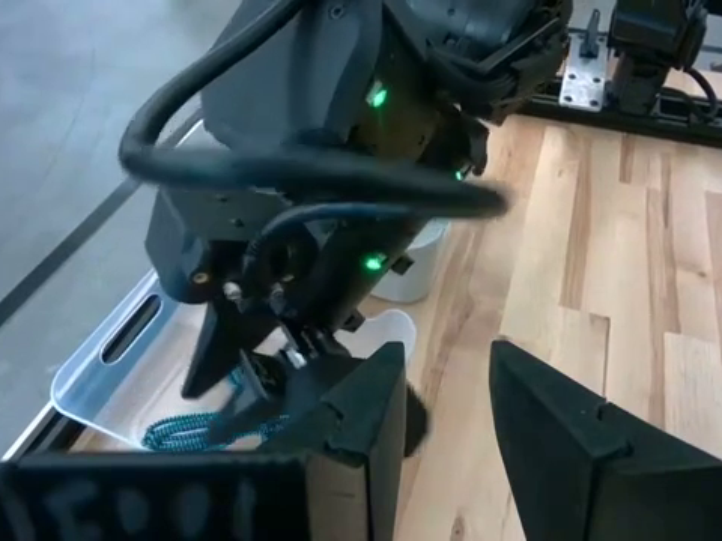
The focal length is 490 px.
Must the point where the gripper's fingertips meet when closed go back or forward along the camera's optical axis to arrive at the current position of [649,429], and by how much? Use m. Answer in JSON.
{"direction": "back", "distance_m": 0.046}

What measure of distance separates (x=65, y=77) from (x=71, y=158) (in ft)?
2.157

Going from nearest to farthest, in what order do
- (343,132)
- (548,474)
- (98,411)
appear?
(548,474)
(343,132)
(98,411)

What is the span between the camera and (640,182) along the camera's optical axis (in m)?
0.495

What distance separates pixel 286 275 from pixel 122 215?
179.0 cm

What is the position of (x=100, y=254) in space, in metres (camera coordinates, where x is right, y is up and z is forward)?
(-0.854, 0.052, 1.679)

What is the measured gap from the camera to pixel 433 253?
37.5 cm

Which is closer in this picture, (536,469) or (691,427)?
(536,469)

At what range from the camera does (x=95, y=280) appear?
1608mm

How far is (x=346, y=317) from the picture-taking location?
24.4cm

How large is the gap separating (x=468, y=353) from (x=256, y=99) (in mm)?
280

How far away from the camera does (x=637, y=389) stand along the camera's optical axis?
350mm

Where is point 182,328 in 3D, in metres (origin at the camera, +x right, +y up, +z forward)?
(-0.145, -0.048, 0.413)

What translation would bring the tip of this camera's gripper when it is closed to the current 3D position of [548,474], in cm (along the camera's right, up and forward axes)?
(0.8, -1.1, -3.7)

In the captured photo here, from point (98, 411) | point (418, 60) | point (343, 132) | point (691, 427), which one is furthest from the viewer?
point (98, 411)

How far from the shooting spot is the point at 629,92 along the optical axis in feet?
1.728

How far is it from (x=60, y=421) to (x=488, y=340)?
12.48 inches

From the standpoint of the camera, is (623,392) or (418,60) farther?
(623,392)

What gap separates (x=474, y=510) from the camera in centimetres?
30.9

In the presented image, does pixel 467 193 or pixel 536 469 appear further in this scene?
pixel 467 193

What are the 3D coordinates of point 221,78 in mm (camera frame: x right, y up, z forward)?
(-46, 63, 166)

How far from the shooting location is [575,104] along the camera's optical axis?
0.552 m

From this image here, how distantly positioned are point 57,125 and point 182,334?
7.210ft

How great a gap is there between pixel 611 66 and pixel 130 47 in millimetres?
2610

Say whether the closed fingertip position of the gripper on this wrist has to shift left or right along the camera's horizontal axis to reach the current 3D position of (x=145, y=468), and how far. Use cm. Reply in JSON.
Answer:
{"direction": "left", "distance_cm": 3.6}

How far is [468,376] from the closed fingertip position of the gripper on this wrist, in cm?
27.6

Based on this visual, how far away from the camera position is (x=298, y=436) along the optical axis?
0.213ft
